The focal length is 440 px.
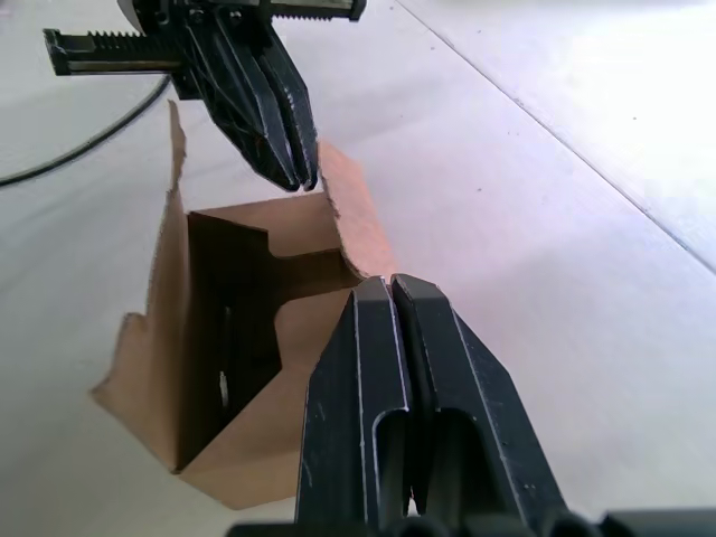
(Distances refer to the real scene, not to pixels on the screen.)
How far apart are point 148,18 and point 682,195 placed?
0.274 metres

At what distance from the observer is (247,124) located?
139mm

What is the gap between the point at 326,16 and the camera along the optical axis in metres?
0.178

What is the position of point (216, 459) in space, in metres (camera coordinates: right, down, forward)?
(-0.037, 0.048, 0.111)

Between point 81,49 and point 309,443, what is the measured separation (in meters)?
0.160

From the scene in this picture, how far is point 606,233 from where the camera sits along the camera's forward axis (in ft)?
0.740

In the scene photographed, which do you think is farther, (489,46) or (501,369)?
(489,46)

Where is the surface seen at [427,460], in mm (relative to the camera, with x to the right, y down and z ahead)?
(10, 28, 63)

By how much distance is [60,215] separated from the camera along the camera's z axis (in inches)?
10.19

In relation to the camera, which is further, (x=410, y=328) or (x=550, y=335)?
(x=550, y=335)

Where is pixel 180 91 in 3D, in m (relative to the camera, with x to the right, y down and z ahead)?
(-0.072, -0.072, 0.172)

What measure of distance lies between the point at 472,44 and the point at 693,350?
10.44 inches

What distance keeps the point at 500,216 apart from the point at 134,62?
18.2 centimetres

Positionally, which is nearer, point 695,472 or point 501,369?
point 501,369

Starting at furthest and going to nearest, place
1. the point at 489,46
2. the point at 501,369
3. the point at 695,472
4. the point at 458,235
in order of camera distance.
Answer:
1. the point at 489,46
2. the point at 458,235
3. the point at 695,472
4. the point at 501,369

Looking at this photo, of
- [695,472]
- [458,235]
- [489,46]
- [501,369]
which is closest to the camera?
[501,369]

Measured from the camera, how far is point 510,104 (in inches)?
11.41

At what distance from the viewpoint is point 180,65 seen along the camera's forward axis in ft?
0.533

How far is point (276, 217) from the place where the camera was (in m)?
0.167

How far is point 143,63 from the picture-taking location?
0.156 meters

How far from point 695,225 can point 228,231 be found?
234mm

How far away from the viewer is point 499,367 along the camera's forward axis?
0.066 m

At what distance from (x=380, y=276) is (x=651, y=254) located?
187 millimetres
